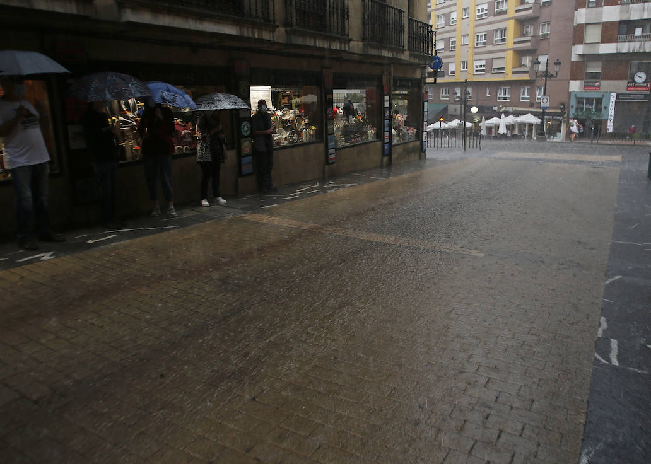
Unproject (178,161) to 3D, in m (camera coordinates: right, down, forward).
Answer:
(-2.83, -1.38, 9.54)

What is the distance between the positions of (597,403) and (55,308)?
4.67 metres

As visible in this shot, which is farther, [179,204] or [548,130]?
[548,130]

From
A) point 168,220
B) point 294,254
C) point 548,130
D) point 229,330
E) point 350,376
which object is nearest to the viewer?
point 350,376

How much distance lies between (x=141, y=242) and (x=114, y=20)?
348cm

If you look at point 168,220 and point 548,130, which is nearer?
point 168,220

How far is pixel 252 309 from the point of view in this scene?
4.83 m

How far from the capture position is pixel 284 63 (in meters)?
12.1

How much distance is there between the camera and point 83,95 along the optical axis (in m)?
6.98

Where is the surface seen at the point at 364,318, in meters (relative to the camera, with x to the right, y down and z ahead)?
(0.37, 0.81, 4.66)

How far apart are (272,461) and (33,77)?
6694mm

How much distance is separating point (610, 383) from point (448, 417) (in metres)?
1.33

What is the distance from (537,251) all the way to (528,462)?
14.7 feet

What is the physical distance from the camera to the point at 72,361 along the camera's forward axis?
385cm

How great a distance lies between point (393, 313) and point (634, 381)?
6.54 ft

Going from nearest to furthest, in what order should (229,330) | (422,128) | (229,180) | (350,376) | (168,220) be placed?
(350,376), (229,330), (168,220), (229,180), (422,128)

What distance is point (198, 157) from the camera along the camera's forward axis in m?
9.48

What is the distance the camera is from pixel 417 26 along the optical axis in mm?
18189

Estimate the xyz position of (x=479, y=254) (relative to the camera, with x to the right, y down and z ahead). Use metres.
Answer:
(2.07, 0.30, 6.66)

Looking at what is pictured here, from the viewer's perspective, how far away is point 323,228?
317 inches

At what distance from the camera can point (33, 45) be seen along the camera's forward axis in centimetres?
689

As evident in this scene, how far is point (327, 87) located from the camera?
13699 millimetres

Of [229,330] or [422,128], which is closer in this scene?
[229,330]
